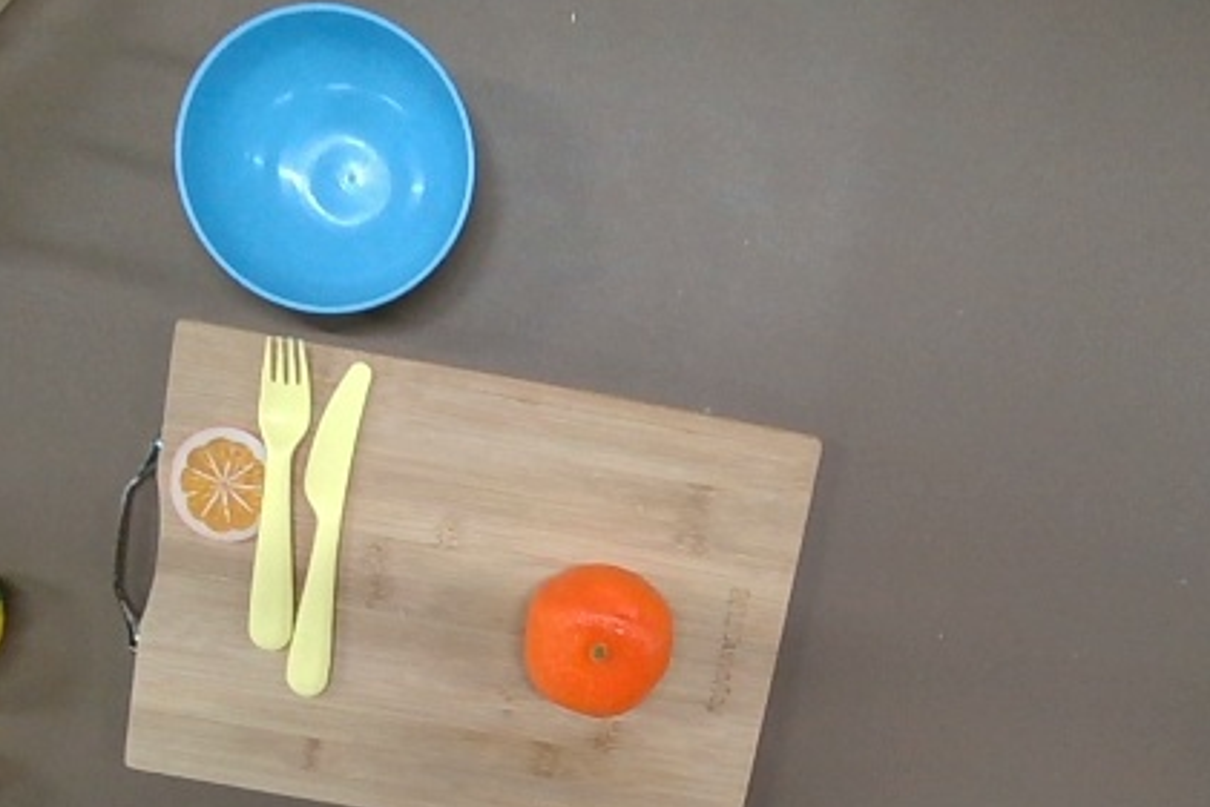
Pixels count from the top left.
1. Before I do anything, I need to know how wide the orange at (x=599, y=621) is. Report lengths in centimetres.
6.9
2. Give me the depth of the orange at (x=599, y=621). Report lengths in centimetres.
52.8
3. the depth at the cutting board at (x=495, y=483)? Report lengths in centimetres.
57.2
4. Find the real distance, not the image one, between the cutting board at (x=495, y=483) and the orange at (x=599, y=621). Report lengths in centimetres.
9.7
